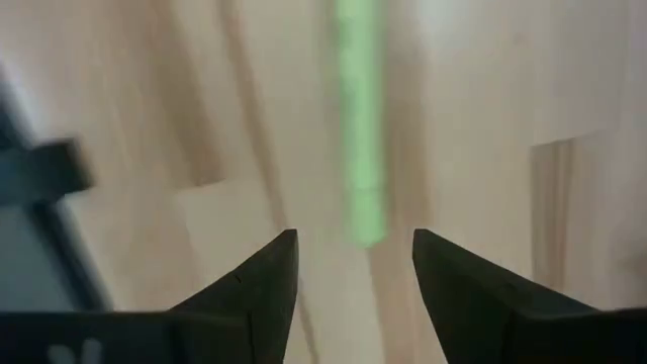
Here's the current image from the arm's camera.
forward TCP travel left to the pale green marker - 5.9 centimeters.
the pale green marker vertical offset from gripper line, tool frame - Up by 3.0 centimeters.
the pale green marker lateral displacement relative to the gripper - Right by 0.5 centimeters.
